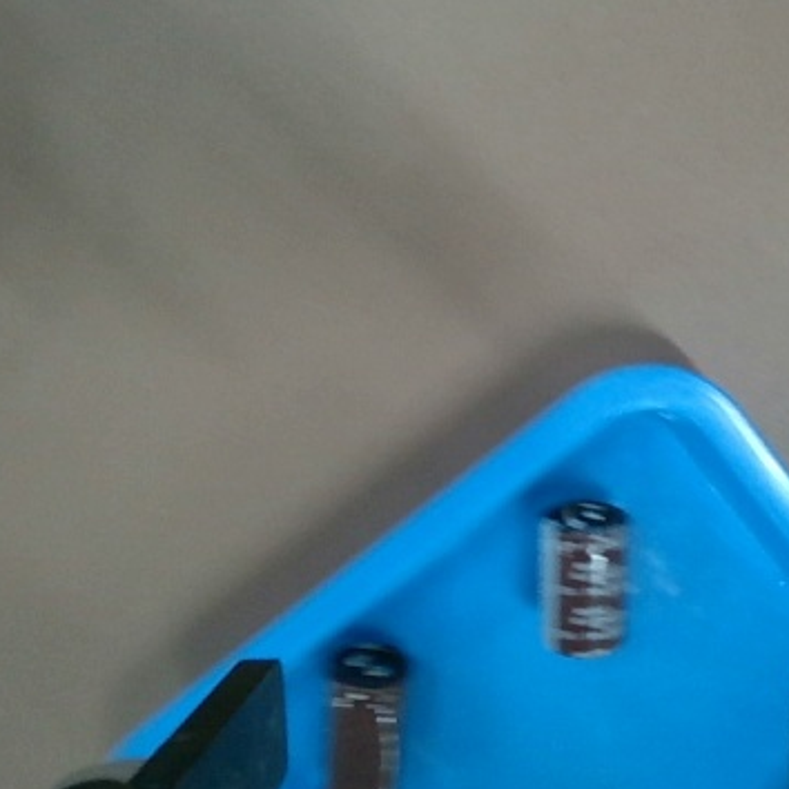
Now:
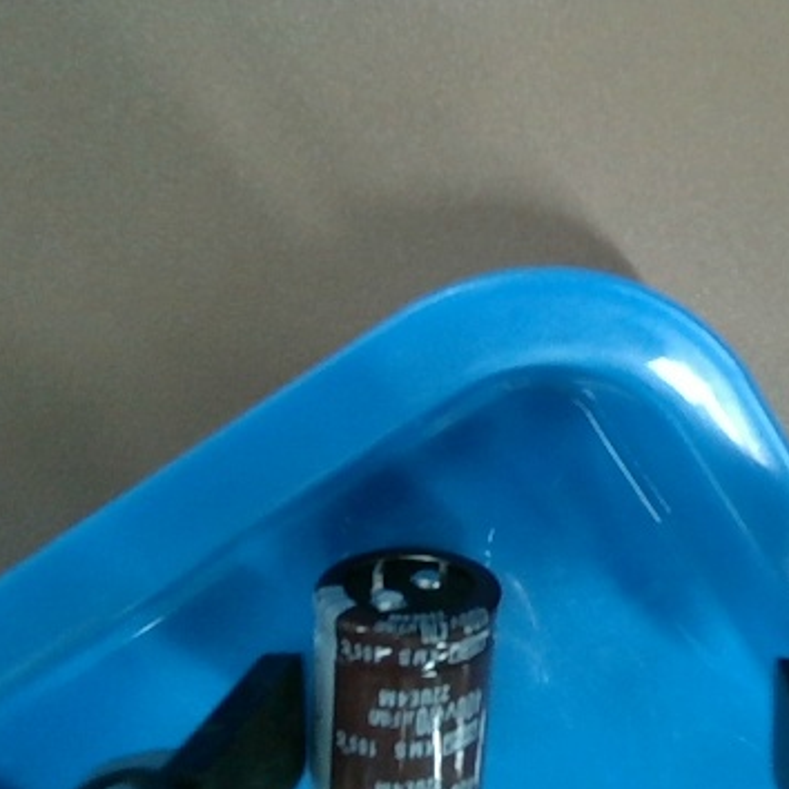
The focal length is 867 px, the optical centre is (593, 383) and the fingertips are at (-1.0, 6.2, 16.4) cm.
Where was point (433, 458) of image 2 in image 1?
[592, 455]
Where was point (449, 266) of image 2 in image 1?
[591, 363]
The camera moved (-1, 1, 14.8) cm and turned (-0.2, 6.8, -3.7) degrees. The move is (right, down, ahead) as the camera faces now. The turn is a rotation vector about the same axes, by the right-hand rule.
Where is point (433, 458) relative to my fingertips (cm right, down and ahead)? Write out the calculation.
Same point in image 1: (592, 455)
Lens distortion: small
Without the rotation = (592, 455) rotated by (0.2, -6.8, 3.7) degrees = (484, 449)
Disparity in x = 484 − 433 = 51 px
Pixels from centre = 484 − 593 = -109 px
Depth = (focal length × move right − pixels from centre × move ahead) ÷ disparity = (867 × (-1) − (-109) × 14.8) ÷ 51 = (-867 − (-1613.2)) ÷ 51 = 746.2 ÷ 51 = 14.6 cm
Right of the camera = (x − centre x) × depth ÷ focal length = (433 − 593) × 14.6 ÷ 867 = -2.7 cm
Down from the camera = (y − centre y) × depth ÷ focal length = (458 − 383) × 14.6 ÷ 867 = 1.3 cm
From the fingertips = (right, down, depth) − fingertips = (-2.7, 1.3, 14.6) − (-1.0, 6.2, 16.4) = (-1.7, -4.9, -1.8) cm
Between the fingers? no
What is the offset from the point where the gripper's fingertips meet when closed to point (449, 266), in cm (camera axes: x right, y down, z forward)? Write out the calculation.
Same point in image 1: (591, 363)
Lens distortion: small
Without the rotation = (591, 363) rotated by (0.2, -6.8, 3.7) degrees = (489, 356)
Disparity in y = 356 − 266 = 90 px
Pixels from centre = 356 − 383 = -27 px
Depth = (focal length × move down − pixels from centre × move ahead) ÷ disparity = (867 × 1 − (-27) × 14.8) ÷ 90 = (867 − (-399.6)) ÷ 90 = 1266.6 ÷ 90 = 14.1 cm
Right of the camera = (x − centre x) × depth ÷ focal length = (449 − 593) × 14.1 ÷ 867 = -2.3 cm
Down from the camera = (y − centre y) × depth ÷ focal length = (266 − 383) × 14.1 ÷ 867 = -1.9 cm
From the fingertips = (right, down, depth) − fingertips = (-2.3, -1.9, 14.1) − (-1.0, 6.2, 16.4) = (-1.3, -8.1, -2.3) cm
Between the fingers? no
